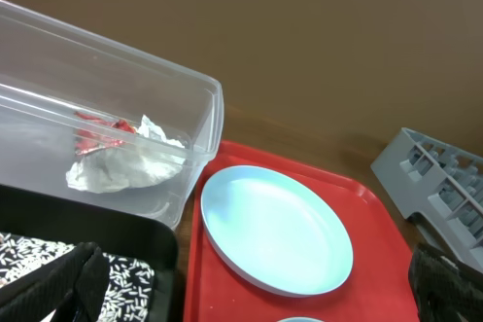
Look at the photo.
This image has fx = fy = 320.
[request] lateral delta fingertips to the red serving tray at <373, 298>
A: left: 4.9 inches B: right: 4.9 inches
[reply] B
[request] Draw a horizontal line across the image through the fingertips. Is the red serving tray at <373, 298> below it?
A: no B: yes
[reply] B
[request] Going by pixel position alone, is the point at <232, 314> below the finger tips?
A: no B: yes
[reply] B
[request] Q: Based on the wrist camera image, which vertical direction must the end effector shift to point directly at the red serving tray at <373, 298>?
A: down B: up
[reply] A
